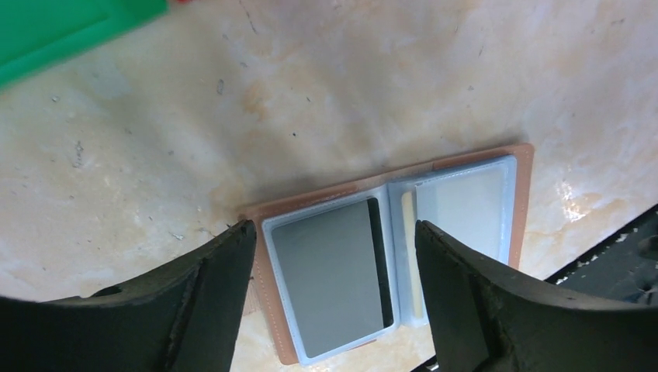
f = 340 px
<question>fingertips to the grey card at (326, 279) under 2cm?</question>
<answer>no</answer>
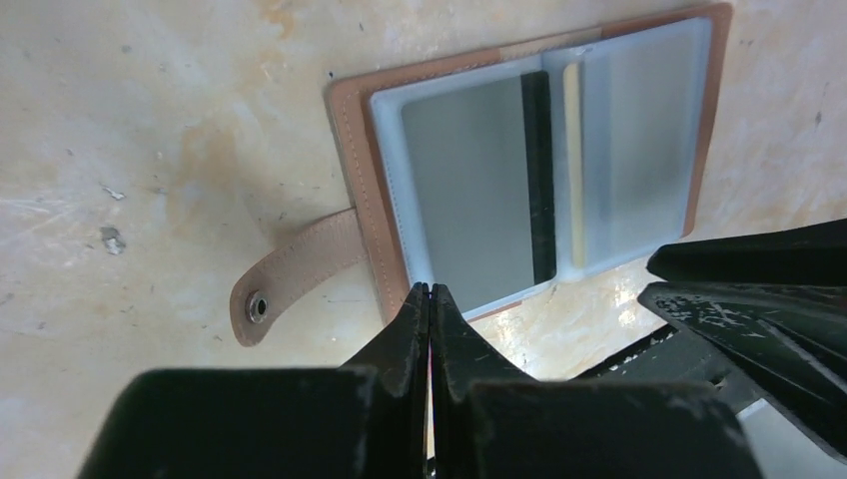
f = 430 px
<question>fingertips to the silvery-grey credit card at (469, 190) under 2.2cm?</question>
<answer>no</answer>
